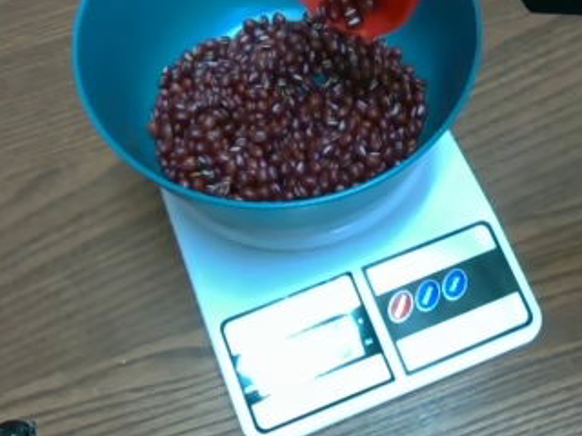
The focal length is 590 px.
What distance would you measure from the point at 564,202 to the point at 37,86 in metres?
0.318

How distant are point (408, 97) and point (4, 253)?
231 mm

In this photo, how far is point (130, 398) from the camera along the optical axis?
0.961 feet

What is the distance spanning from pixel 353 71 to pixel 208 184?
94 mm

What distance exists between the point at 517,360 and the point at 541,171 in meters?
0.108

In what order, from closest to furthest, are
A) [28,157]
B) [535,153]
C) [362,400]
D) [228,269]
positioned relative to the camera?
[362,400]
[228,269]
[535,153]
[28,157]

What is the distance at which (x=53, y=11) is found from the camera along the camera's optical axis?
0.399 meters

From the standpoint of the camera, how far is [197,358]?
298mm

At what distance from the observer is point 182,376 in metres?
0.295

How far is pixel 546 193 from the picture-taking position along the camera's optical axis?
317 mm

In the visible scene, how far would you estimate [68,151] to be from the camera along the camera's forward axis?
35.5cm

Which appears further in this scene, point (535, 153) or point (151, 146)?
point (535, 153)

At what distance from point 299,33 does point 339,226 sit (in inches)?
4.32

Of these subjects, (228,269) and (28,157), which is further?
(28,157)

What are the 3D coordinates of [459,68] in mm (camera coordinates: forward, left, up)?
(253, -72, 64)

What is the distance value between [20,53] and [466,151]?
0.924 ft

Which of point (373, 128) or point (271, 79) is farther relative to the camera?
point (271, 79)

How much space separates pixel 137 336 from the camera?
306mm

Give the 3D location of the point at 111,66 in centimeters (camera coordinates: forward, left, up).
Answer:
(27.1, 7.9, 6.7)

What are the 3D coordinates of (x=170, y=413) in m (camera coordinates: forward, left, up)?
(0.288, 0.059, -0.095)

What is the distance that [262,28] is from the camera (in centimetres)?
32.0

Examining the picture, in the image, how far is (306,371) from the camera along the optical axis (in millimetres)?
273

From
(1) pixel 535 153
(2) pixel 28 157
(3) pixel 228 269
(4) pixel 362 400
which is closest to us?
(4) pixel 362 400
